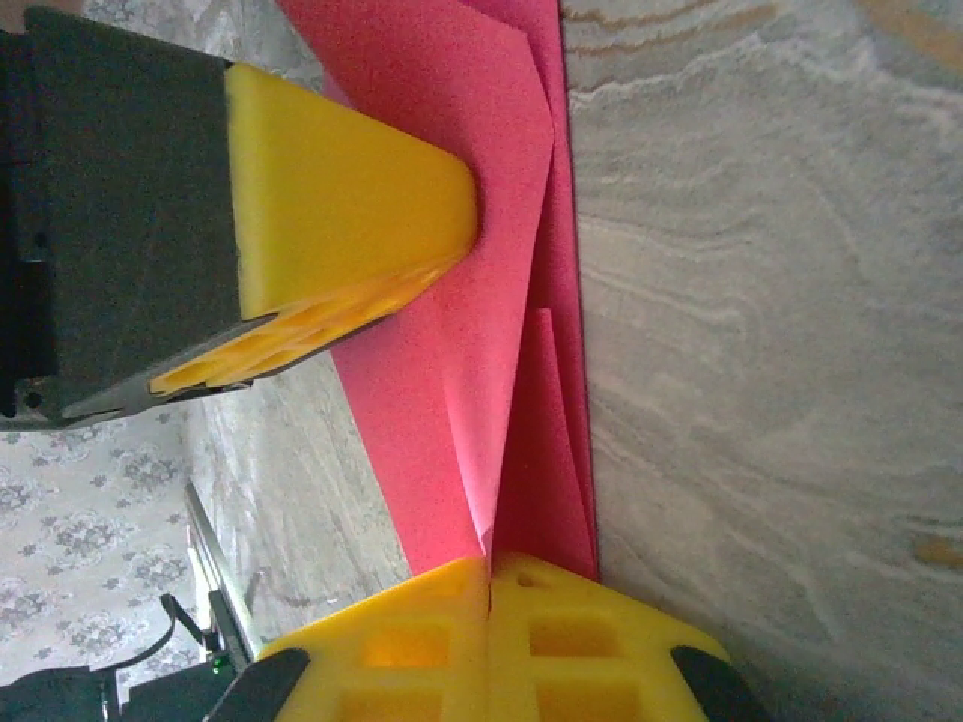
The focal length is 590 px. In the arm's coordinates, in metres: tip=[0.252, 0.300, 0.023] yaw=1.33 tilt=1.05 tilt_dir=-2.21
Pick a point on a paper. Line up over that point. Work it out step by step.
Paper: at (437, 68)
Spot straight below the gripper: (535, 569)
Error right in the picture ≈ -0.015 m
Error up in the picture ≈ 0.084 m
Picture right, in the arm's axes = (cos(yaw), sin(yaw)) = (cos(1.33), sin(1.33)) = (0.238, 0.971)
Picture up, in the arm's axes = (-sin(yaw), cos(yaw)) = (-0.971, 0.238)
Move = error right · picture right + error up · picture up = -0.015 · (0.238, 0.971) + 0.084 · (-0.971, 0.238) = (-0.085, 0.005) m
Goal = tip + move = (0.252, 0.300) + (-0.085, 0.005) = (0.167, 0.305) m
Length of the move = √((-0.085)² + 0.005²) = 0.085 m
Already lined up (within 0.02 m)? 0.085 ≥ 0.02, so no
